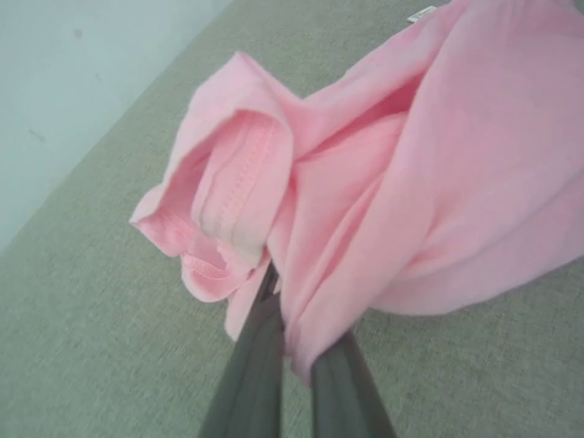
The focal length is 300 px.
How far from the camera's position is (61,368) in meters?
0.177

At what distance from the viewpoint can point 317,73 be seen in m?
0.228

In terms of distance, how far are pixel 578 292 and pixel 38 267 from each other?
0.344m

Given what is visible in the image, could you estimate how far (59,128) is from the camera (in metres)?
0.381

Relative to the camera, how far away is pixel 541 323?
0.422 ft

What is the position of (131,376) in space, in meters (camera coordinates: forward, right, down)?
(0.160, -0.084, 0.083)

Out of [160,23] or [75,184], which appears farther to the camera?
[160,23]

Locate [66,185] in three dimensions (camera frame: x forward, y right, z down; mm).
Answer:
(278, -207, -30)

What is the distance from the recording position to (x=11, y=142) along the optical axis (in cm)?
34.4

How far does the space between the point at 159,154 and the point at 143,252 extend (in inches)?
3.53

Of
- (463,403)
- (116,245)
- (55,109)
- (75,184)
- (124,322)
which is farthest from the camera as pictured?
(55,109)

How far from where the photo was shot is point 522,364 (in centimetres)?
12.4

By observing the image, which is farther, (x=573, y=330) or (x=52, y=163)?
(x=52, y=163)

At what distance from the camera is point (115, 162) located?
26.6cm

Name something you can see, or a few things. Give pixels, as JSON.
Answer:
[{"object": "garment", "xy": [466, 183]}]

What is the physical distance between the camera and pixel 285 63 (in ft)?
0.813

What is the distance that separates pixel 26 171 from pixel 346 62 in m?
0.399

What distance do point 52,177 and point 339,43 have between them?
39.7cm
